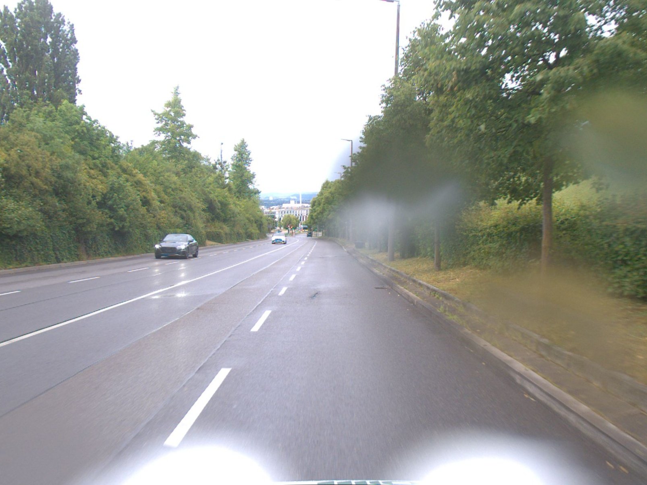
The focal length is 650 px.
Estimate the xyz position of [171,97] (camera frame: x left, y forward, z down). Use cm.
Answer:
(1572, 6793, -1438)

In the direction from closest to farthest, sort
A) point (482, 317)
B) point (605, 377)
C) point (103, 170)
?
point (605, 377)
point (482, 317)
point (103, 170)

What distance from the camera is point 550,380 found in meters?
6.32

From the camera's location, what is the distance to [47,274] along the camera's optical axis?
22750 millimetres

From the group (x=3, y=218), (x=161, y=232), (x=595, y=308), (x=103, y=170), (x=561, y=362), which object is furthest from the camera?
(x=161, y=232)

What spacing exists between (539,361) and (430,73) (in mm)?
5560

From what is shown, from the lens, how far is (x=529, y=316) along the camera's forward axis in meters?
9.24

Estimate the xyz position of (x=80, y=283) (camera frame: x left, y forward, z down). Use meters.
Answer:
(7.04, 19.06, 1.14)

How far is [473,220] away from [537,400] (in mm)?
11780

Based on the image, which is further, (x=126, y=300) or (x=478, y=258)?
(x=478, y=258)

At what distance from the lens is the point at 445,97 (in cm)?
1090

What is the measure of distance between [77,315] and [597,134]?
924 cm

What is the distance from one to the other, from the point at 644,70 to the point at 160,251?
32.1m

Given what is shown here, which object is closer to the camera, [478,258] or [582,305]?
[582,305]

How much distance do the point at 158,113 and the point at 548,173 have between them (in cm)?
6149

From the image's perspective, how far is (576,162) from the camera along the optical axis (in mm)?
10284

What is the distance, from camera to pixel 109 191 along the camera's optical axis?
3656cm

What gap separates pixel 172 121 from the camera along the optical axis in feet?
222

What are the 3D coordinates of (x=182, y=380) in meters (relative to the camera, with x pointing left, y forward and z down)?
(1.52, 7.07, 1.41)

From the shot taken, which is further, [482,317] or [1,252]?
[1,252]

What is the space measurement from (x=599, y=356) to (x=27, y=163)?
2449cm

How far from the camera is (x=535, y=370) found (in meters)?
6.87

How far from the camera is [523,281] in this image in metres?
13.5
